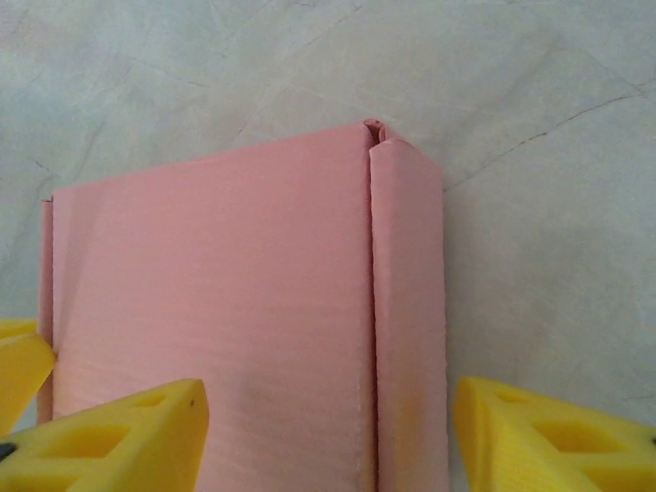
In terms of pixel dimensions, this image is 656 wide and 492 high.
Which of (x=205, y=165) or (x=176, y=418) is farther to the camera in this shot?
(x=205, y=165)

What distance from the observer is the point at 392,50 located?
13.6 cm

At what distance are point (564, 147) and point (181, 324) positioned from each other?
0.392 ft

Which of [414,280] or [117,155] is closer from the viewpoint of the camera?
[414,280]

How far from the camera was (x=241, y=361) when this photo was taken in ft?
0.35

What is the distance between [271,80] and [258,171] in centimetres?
7.3

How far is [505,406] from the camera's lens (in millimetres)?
74

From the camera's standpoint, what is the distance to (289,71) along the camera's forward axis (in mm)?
157

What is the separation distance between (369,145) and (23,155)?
0.894ft

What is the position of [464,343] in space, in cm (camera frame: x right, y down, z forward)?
(4.2, 2.9, 12.0)

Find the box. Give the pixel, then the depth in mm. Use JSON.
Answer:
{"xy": [226, 297], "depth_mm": 110}

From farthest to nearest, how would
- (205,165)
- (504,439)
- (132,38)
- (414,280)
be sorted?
(132,38), (205,165), (414,280), (504,439)

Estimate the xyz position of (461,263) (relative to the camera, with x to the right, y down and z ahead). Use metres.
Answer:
(0.042, 0.005, 0.121)

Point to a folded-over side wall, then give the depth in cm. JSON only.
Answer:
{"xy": [408, 308], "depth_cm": 9.3}

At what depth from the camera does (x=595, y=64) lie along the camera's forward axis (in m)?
0.11

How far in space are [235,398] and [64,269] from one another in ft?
0.33

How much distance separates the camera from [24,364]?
0.473 ft

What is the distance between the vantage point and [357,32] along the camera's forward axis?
0.14 meters

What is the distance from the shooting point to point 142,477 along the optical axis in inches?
2.52
